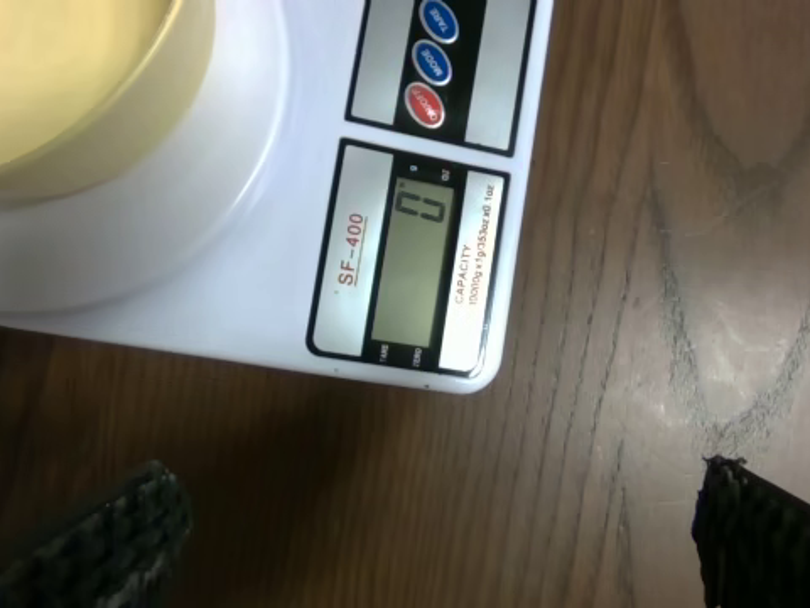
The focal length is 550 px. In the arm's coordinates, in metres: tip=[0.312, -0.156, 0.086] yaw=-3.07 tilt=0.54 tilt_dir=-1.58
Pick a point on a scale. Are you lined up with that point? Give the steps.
Scale: pixel (297, 245)
Going straight down, the gripper lands at: (430, 426)
Error right in the picture ≈ -0.041 m
Error up in the picture ≈ 0.058 m
Picture right, in the arm's axes = (cos(yaw), sin(yaw)) = (cos(-3.07), sin(-3.07)) = (-0.997, -0.072)
Picture up, in the arm's axes = (-sin(yaw), cos(yaw)) = (0.072, -0.997)
Move = error right × picture right + error up × picture up = -0.041 × (-0.997, -0.072) + 0.058 × (0.072, -0.997) = (0.045, -0.055) m
New position = tip + move = (0.312, -0.156) + (0.045, -0.055) = (0.357, -0.211) m
Distance to move = √(0.045² + (-0.055)²) = 0.071 m
Lined up (within 0.02 m)? 0.071 ≥ 0.02, so no
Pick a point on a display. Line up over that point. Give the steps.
Display: pixel (421, 213)
Going straight down, the gripper lands at: (430, 426)
Error right in the picture ≈ -0.003 m
Error up in the picture ≈ 0.069 m
Picture right, in the arm's axes = (cos(yaw), sin(yaw)) = (cos(-3.07), sin(-3.07)) = (-0.997, -0.072)
Picture up, in the arm's axes = (-sin(yaw), cos(yaw)) = (0.072, -0.997)
Move = error right × picture right + error up × picture up = -0.003 × (-0.997, -0.072) + 0.069 × (0.072, -0.997) = (0.008, -0.069) m
New position = tip + move = (0.312, -0.156) + (0.008, -0.069) = (0.320, -0.225) m
Distance to move = √(0.008² + (-0.069)²) = 0.069 m
Lined up to begin with (within 0.02 m)? 0.069 ≥ 0.02, so no
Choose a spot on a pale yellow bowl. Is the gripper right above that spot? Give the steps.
Pale yellow bowl: pixel (49, 83)
Going straight down, the gripper lands at: (430, 426)
Error right in the picture ≈ -0.107 m
Error up in the picture ≈ 0.099 m
Picture right, in the arm's axes = (cos(yaw), sin(yaw)) = (cos(-3.07), sin(-3.07)) = (-0.997, -0.072)
Picture up, in the arm's axes = (-sin(yaw), cos(yaw)) = (0.072, -0.997)
Move = error right × picture right + error up × picture up = -0.107 × (-0.997, -0.072) + 0.099 × (0.072, -0.997) = (0.114, -0.091) m
New position = tip + move = (0.312, -0.156) + (0.114, -0.091) = (0.426, -0.247) m
Distance to move = √(0.114² + (-0.091)²) = 0.146 m
Lined up (within 0.02 m)? 0.146 ≥ 0.02, so no
